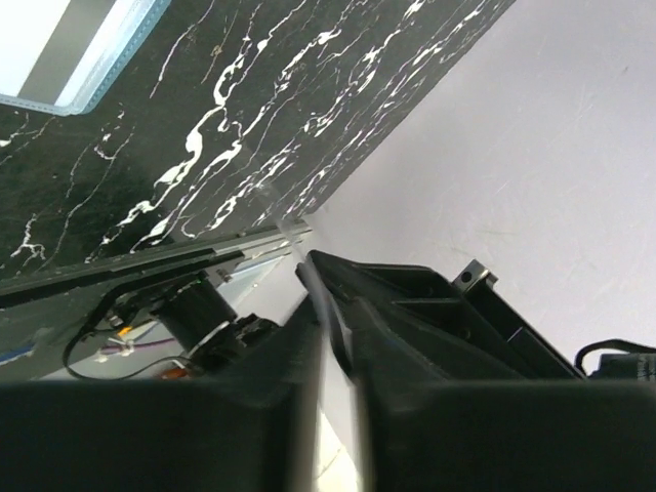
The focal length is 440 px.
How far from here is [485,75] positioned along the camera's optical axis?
22.68 inches

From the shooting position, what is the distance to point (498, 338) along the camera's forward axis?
194 mm

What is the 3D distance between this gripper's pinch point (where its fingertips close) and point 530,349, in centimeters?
9.9

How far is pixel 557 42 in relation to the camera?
543 millimetres

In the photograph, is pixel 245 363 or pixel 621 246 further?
pixel 621 246

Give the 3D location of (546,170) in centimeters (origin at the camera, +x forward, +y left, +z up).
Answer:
(57.0, -28.7, 9.9)

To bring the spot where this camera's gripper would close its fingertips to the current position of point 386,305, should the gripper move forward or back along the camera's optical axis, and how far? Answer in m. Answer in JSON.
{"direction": "forward", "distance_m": 0.033}

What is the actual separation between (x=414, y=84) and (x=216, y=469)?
0.518 meters

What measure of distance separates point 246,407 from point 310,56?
27.9 centimetres

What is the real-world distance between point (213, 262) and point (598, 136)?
1.616 feet

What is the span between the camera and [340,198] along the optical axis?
0.670m

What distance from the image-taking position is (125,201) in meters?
0.265

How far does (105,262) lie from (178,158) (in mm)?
99

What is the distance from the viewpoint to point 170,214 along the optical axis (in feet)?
1.057

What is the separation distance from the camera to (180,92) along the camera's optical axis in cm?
22.2

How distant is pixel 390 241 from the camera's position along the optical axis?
65.7 centimetres

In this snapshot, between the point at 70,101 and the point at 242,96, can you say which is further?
the point at 242,96

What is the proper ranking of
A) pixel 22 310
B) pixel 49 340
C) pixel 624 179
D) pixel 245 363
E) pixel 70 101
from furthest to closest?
pixel 624 179 > pixel 49 340 > pixel 22 310 > pixel 70 101 > pixel 245 363

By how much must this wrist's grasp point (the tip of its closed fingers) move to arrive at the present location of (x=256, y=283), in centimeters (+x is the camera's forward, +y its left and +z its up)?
(59.9, 12.1, -4.4)

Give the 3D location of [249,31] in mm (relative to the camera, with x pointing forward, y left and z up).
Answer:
(222, 39, 107)

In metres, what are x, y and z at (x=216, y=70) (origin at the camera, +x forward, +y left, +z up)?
(0.227, 0.056, 0.089)

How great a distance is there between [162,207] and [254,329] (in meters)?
0.177

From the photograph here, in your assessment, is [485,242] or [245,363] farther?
[485,242]

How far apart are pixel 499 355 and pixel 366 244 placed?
0.483m

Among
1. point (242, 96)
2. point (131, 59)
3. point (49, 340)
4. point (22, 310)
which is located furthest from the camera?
point (49, 340)

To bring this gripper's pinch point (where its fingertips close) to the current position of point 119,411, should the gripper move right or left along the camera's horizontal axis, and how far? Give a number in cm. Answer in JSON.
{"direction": "left", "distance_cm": 1.7}

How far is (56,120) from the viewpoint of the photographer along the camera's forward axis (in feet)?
0.590
